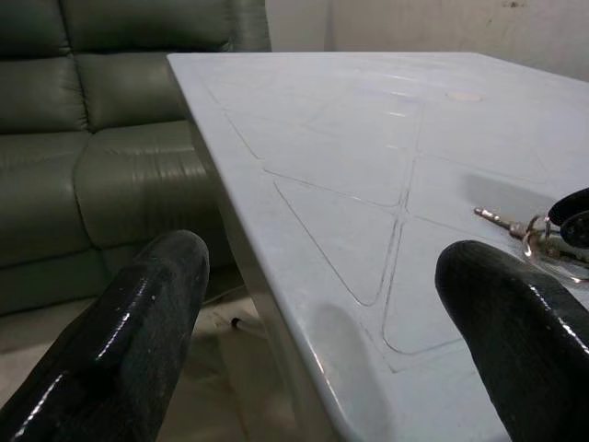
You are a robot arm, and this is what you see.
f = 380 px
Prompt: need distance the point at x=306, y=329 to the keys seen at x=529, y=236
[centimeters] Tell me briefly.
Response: About 15.3 cm, straight-line.

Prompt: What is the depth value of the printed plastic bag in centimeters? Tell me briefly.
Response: This photo doesn't show any printed plastic bag.

